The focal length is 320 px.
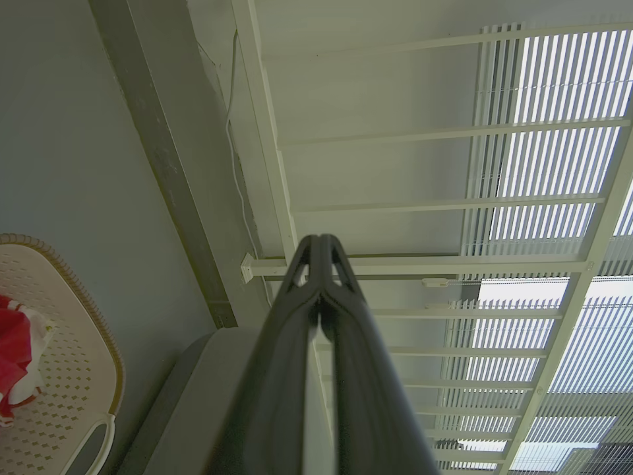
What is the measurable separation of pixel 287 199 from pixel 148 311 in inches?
16.82

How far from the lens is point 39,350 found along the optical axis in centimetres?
41.0

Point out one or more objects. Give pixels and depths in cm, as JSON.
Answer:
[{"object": "basket", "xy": [84, 344], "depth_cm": 41.5}]

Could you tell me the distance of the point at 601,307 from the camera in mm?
1082

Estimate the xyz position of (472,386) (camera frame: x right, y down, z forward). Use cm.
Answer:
(59.5, 56.8, 124.1)

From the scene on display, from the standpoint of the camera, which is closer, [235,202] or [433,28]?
[433,28]

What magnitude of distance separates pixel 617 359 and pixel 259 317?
1.346 metres

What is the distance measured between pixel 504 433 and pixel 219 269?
1.385 m

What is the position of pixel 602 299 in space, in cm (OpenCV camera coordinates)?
(97.0, 21.2, 108.3)

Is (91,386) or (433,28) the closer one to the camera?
(91,386)

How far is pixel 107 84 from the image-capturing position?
578 millimetres

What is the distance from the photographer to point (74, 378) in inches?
16.44

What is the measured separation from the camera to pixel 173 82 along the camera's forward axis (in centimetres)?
66.7

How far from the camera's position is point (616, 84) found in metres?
0.704

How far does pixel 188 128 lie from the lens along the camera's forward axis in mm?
725

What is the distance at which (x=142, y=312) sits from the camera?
66.1 cm

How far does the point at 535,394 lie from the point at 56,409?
141.0 cm

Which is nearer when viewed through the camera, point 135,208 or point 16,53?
point 16,53
